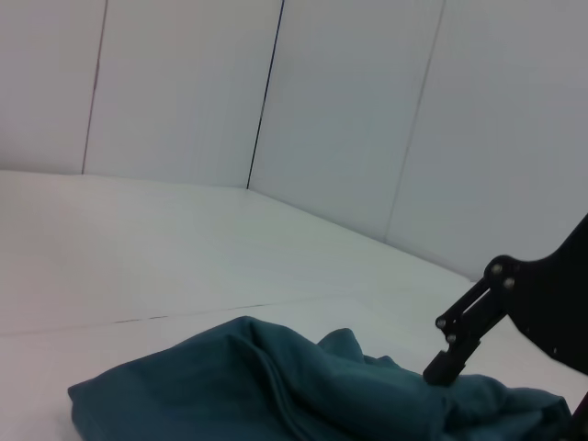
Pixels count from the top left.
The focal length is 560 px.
Input: i need the depth for the surface at (160, 319)
A: 479 mm
B: 243 mm
Output: A
Input: Has the surface at (120, 19) got more than 600 mm of space between it and the camera?
A: No
B: Yes
Output: B
Input: I want to know how far the surface at (120, 19) is from the shirt at (277, 385).
A: 434 mm
B: 843 mm
Output: B
Input: The surface at (514, 232) from the surface at (481, 79), distance?
A: 362 mm
B: 254 mm
Output: B
